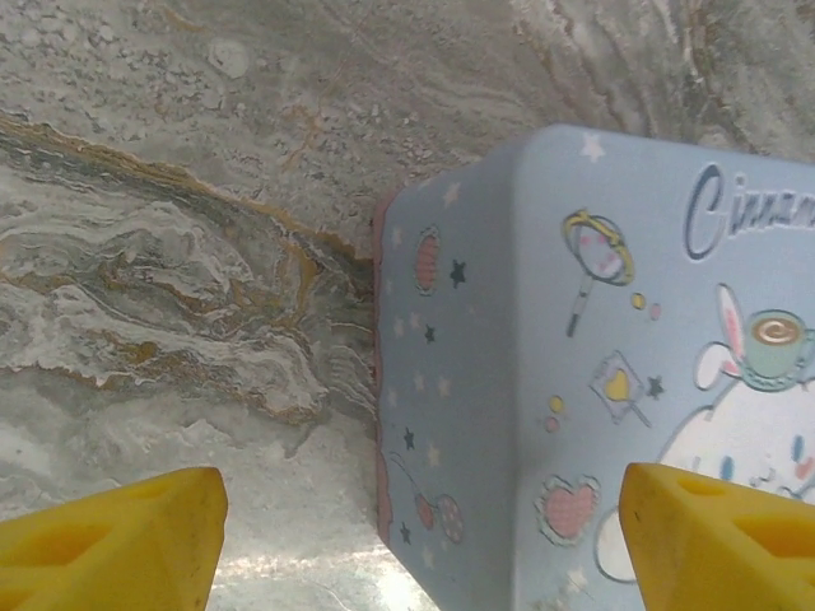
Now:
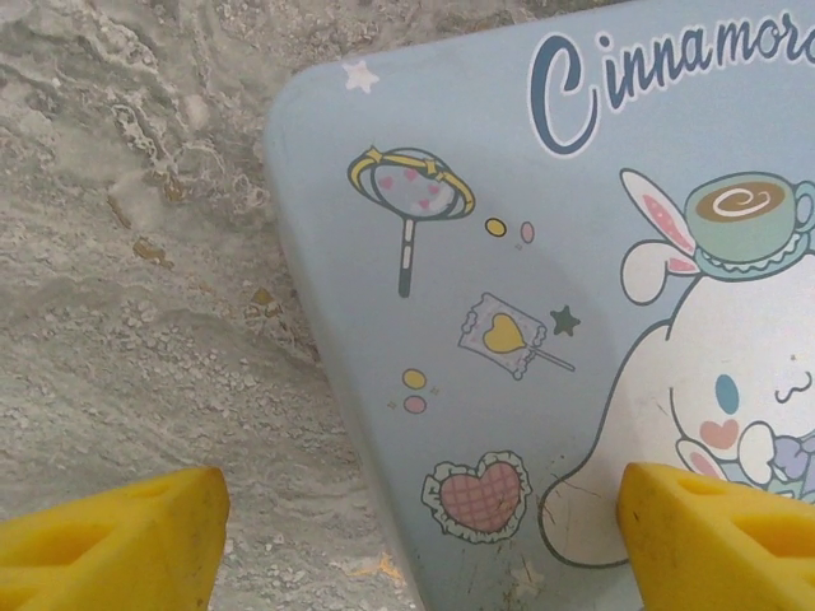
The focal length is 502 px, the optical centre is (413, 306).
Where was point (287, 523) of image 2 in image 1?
[421, 105]
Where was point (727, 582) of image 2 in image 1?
on the gripper
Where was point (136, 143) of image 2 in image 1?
out of view
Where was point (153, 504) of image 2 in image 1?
on the gripper
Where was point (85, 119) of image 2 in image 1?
out of view
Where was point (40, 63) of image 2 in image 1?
out of view
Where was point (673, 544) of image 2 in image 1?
on the gripper
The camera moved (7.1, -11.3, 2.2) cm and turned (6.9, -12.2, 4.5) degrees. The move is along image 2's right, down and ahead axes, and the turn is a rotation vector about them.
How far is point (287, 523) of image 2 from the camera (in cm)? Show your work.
In image 1: (421, 105)
Lens distortion: small
Without the rotation = (421, 105) rotated by (-6.9, 12.2, -4.5) degrees = (514, 165)
Disparity in y = 165 − 523 = -358 px
Pixels from centre = 165 − 306 = -141 px
Depth = (focal length × move down − pixels from centre × move ahead) / disparity = (502 × (-11.3) − (-141) × 2.2) / (-358) = (-5672.6 − (-310.2)) / (-358) = -5362.4 / (-358) = 15.0 cm
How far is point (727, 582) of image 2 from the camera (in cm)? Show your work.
In image 1: it moves with the camera, so can't triangulate
Depth by eye ≈ 6.3 cm
